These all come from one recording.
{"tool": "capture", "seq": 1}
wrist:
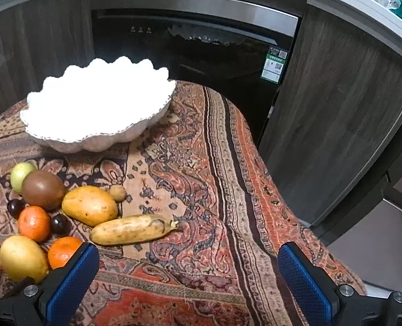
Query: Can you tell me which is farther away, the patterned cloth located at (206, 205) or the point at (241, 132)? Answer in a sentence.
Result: As for the patterned cloth located at (206, 205) and the point at (241, 132), the farther away is the point at (241, 132).
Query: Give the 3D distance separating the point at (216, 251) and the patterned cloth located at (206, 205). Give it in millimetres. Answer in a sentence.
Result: The 3D distance between the point at (216, 251) and the patterned cloth located at (206, 205) comes to 63 millimeters.
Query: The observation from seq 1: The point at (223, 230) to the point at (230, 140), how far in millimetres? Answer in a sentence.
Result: In the real scene, the point at (223, 230) and the point at (230, 140) are separated by 177 millimeters, point to point.
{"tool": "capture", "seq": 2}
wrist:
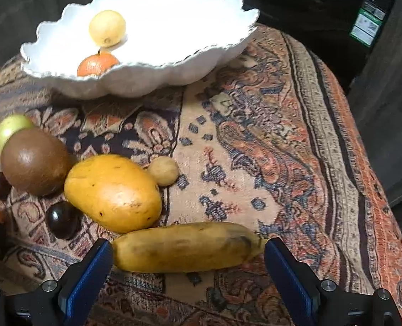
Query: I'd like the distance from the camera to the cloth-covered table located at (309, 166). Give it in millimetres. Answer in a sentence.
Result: The cloth-covered table located at (309, 166) appears at a camera distance of 171 millimeters.
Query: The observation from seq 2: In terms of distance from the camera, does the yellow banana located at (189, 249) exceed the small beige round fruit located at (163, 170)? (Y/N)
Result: N
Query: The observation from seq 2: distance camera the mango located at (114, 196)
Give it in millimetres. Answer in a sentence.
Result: The range from the camera to the mango located at (114, 196) is 120 millimeters.
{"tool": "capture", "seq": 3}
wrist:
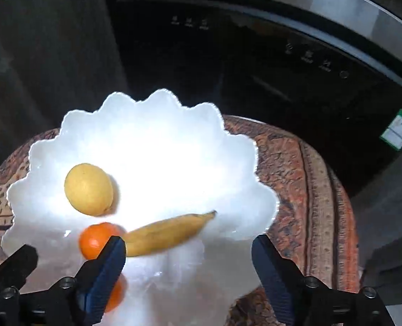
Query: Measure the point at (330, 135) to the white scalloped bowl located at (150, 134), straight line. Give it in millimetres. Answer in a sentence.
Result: In the real scene, the point at (330, 135) and the white scalloped bowl located at (150, 134) are separated by 286 millimeters, point to point.
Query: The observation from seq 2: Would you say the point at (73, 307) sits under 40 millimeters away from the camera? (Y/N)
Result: N
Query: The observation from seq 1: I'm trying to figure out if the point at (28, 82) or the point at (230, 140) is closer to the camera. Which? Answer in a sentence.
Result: The nearer to the camera, of the point at (28, 82) and the point at (230, 140), is the point at (230, 140).
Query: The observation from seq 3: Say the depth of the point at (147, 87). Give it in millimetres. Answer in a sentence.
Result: Measured from the camera, the point at (147, 87) is 499 millimeters away.
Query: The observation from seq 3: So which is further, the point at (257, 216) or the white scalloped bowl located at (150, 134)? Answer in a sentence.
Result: From the camera's viewpoint, the farther of the point at (257, 216) and the white scalloped bowl located at (150, 134) is the white scalloped bowl located at (150, 134).
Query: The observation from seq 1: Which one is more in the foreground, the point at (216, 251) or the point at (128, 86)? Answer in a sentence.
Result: Between the point at (128, 86) and the point at (216, 251), the nearer to the camera turns out to be the point at (216, 251).
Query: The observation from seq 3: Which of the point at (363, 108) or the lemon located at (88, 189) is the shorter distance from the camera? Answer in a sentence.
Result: Out of the point at (363, 108) and the lemon located at (88, 189), closest to the camera is the lemon located at (88, 189).
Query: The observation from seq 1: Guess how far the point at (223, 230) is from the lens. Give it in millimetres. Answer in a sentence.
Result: From where the picture was taken, the point at (223, 230) is about 246 millimeters away.
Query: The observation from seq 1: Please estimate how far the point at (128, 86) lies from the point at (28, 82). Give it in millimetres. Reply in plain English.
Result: Straight-line distance, the point at (128, 86) to the point at (28, 82): 353 millimeters.
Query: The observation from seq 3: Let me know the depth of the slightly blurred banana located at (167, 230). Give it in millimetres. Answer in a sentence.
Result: The range from the camera to the slightly blurred banana located at (167, 230) is 196 millimeters.
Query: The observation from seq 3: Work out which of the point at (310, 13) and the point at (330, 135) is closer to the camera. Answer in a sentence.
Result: Of the point at (310, 13) and the point at (330, 135), the shallower in depth is the point at (310, 13).
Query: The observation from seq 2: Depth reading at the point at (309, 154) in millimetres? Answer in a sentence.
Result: The camera sees the point at (309, 154) at a depth of 182 millimeters.
